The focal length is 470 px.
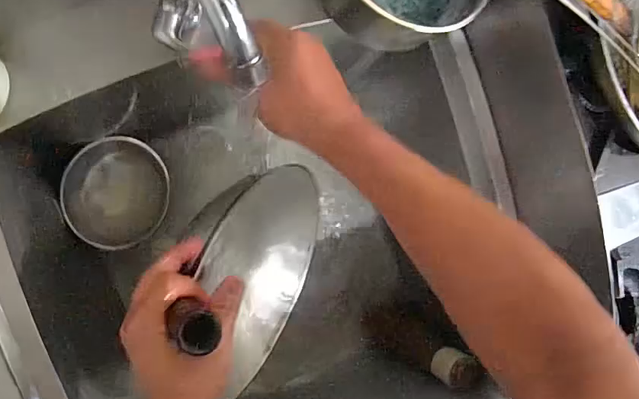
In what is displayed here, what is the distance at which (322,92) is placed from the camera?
14.06 inches

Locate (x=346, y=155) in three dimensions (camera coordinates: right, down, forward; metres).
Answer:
(0.021, -0.033, 0.353)

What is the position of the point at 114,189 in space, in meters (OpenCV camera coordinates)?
(-0.316, -0.024, 0.683)

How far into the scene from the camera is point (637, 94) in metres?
0.477

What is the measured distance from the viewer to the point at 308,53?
0.365m

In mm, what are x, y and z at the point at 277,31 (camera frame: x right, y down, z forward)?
(-31, -136, 359)

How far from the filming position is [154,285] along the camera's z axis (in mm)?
353

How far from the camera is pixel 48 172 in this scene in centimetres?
58.5

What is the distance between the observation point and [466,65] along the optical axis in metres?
0.508

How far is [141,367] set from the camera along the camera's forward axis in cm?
32.8

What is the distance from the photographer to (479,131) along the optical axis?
51.7cm

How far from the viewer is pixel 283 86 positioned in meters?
0.354
